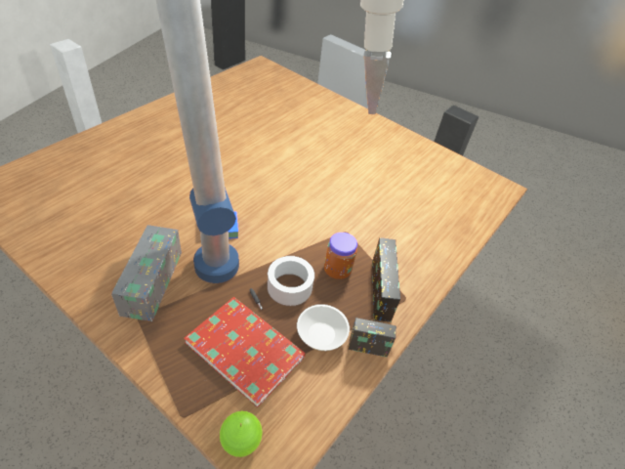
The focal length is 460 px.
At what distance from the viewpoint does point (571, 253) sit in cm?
244.7

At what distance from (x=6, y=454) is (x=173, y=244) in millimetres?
1126

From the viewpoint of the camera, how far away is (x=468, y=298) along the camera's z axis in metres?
2.167

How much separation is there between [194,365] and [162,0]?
24.81 inches

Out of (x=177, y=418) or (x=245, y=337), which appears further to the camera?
(x=245, y=337)

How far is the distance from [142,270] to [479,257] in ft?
6.114

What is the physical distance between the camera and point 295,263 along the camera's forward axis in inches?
40.86

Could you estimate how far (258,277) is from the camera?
1.052 meters

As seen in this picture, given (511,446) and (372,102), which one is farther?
(511,446)

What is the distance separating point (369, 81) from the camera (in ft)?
2.694

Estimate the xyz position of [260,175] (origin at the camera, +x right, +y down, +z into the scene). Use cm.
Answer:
(-14.8, -16.7, 130.3)

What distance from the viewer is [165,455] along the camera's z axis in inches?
61.69

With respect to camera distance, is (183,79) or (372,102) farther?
(372,102)

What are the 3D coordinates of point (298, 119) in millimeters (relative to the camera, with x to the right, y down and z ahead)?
(-47, -379, 1517)

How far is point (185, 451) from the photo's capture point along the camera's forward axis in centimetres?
158.2

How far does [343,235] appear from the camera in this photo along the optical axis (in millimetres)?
1032

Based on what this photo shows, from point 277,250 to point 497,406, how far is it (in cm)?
124.5
